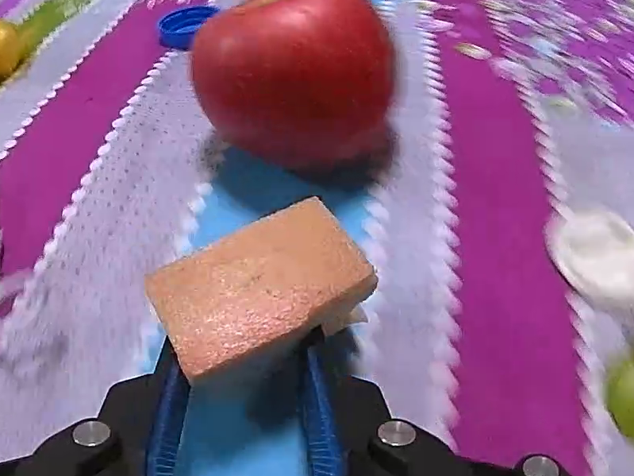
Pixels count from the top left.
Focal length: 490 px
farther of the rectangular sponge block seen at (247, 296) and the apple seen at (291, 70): The apple
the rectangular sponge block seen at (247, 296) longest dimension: 47 millimeters
